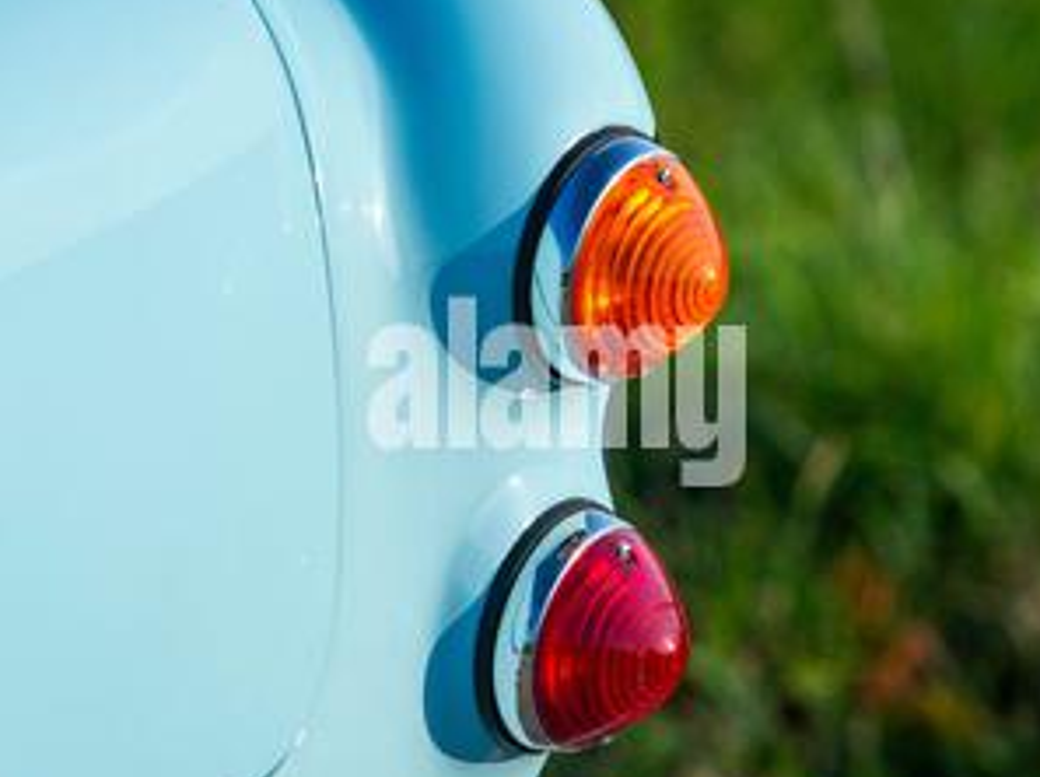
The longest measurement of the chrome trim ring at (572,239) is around 0.066 metres.
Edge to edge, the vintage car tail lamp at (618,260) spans 0.071 metres.
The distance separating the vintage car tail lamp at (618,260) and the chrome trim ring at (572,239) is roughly 0.017 metres.
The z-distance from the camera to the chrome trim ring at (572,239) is 1.026 metres.
